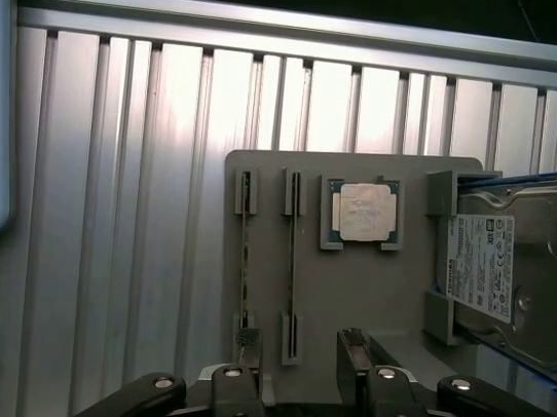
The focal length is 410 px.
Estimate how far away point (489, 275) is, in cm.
24.8
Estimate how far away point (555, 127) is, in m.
0.338
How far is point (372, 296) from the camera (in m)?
0.319
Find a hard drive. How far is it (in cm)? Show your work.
Pixel: (519, 250)
Edge pixels: (518, 183), (518, 361)
Size in the image = 361 − 183 = 178 px
Physical size ≈ 10.0 cm
Distance from the camera = focal length × physical size ÷ size in the image = 410 × 10.0 ÷ 178 = 23.0 cm
